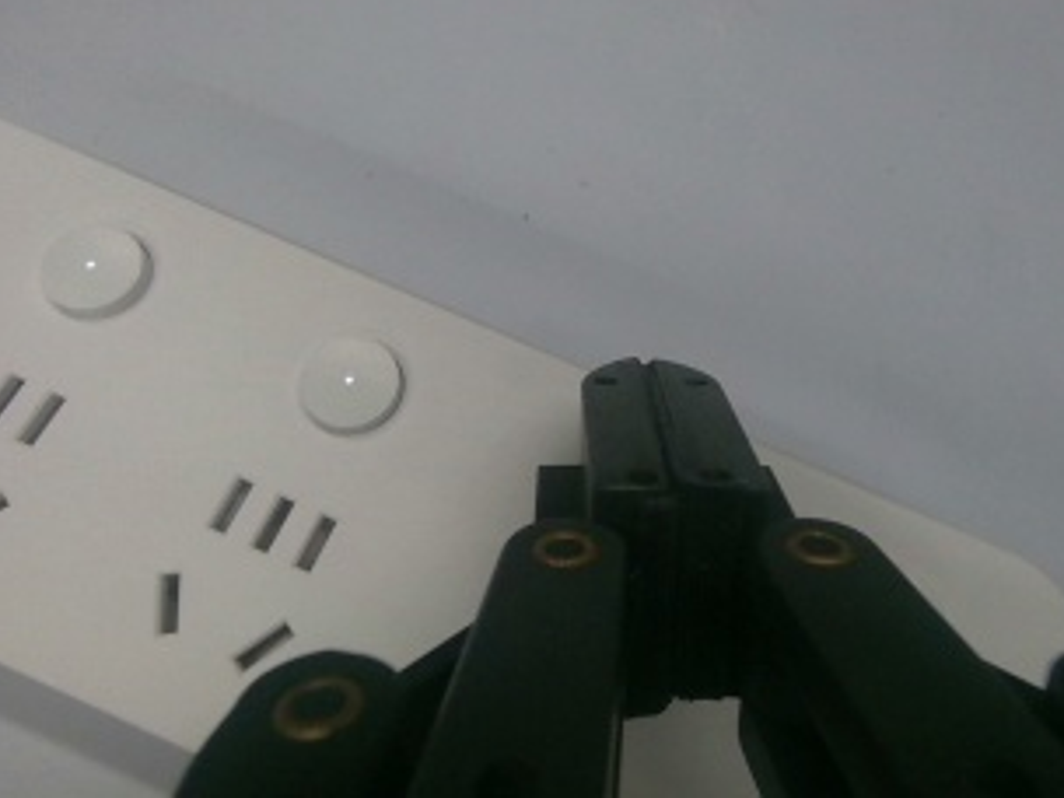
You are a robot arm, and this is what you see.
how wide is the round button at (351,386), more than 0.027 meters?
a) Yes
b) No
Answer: b)
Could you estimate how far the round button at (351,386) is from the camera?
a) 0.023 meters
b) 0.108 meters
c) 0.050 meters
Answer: b)
